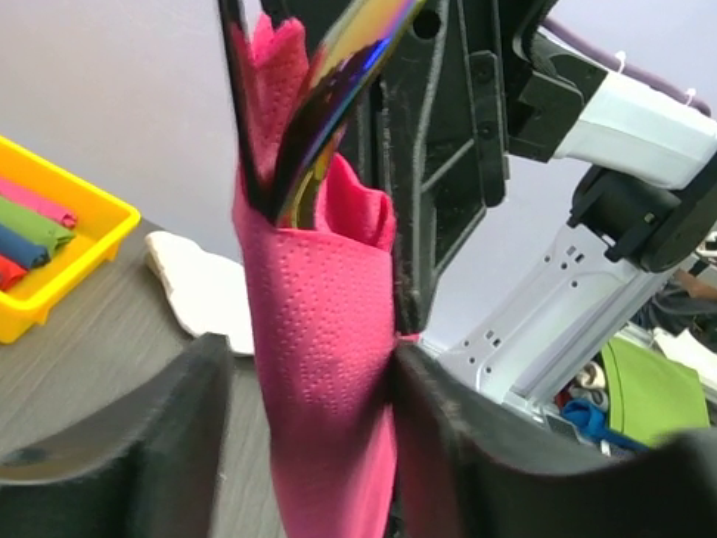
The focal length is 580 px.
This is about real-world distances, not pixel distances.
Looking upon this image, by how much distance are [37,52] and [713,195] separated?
80.4 centimetres

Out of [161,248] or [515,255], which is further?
[515,255]

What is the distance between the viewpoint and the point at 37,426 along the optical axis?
0.469 metres

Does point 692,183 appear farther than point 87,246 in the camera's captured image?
No

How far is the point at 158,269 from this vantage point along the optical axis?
2.249 ft

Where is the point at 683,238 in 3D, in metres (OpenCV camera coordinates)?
(0.254, -0.024, 0.468)

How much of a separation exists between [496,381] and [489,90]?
41.1cm

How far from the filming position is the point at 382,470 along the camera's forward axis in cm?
15.2

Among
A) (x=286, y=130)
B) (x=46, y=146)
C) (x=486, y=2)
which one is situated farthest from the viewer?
(x=46, y=146)

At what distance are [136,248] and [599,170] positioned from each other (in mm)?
553

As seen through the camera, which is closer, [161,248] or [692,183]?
[692,183]

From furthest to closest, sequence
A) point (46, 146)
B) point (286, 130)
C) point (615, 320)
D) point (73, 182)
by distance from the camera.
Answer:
point (615, 320), point (46, 146), point (73, 182), point (286, 130)

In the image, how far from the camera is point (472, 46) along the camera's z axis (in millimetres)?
189

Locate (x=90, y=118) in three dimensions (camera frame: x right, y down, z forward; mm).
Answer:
(-379, -213, 795)

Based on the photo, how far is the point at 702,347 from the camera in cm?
138.5

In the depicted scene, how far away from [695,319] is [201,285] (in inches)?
48.12

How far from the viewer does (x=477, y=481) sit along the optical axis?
71mm

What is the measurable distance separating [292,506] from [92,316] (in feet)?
1.754

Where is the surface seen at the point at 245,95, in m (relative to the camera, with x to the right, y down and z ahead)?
(-0.017, -0.026, 0.085)

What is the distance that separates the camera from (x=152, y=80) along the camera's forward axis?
768mm

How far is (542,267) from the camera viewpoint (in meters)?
0.528

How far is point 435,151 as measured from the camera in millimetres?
184

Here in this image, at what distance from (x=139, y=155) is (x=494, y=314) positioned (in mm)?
554
